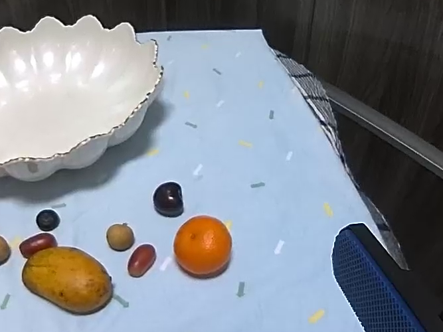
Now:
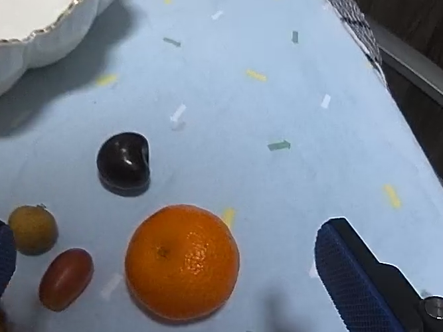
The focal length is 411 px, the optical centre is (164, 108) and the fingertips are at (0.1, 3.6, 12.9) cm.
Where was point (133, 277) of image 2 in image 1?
[178, 251]
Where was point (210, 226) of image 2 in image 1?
[215, 223]
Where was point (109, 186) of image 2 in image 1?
[161, 212]
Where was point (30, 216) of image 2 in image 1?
[120, 228]
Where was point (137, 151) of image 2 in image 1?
[175, 192]
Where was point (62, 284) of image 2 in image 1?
[139, 263]
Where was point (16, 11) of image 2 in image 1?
[84, 107]
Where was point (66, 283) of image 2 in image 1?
[141, 262]
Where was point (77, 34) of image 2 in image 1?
[135, 126]
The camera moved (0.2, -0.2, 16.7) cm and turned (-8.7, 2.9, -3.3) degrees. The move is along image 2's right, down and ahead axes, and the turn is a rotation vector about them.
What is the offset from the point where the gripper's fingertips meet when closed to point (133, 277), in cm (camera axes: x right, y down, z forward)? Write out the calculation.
In image 1: (178, 251)
Lens distortion: significant, but it mostly cancels in the depth
Without the rotation = (178, 251) rotated by (8.7, -2.9, 3.3) degrees = (151, 184)
Shift in y = 184 − 277 = -93 px
Pixels from centre = 184 − 108 = 76 px
Depth = (focal length × move down − pixels from centre × move ahead) / shift = (411 × (-0.2) − 76 × 16.7) / (-93) = (-82.2 − 1269.2) / (-93) = -1351.4 / (-93) = 14.5 cm
Right of the camera ≈ -1.2 cm
Down from the camera ≈ 6.4 cm
Offset = (right, down, depth) − fingertips = (-1.2, 6.4, 14.5) − (0.1, 3.6, 12.9) = (-1.3, 2.8, 1.6) cm
Between the fingers? no
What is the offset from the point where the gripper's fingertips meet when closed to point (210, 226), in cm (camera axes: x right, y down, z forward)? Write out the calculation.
In image 1: (215, 223)
Lens distortion: small
Without the rotation = (215, 223) rotated by (8.7, -2.9, 3.3) degrees = (188, 160)
Shift in y = 160 − 226 = -66 px
Pixels from centre = 160 − 108 = 52 px
Depth = (focal length × move down − pixels from centre × move ahead) / shift = (411 × (-0.2) − 52 × 16.7) / (-66) = (-82.2 − 868.4) / (-66) = -950.6 / (-66) = 14.4 cm
Right of the camera ≈ 1.6 cm
Down from the camera ≈ 4.3 cm
Offset = (right, down, depth) − fingertips = (1.6, 4.3, 14.4) − (0.1, 3.6, 12.9) = (1.5, 0.7, 1.5) cm
Between the fingers? maybe
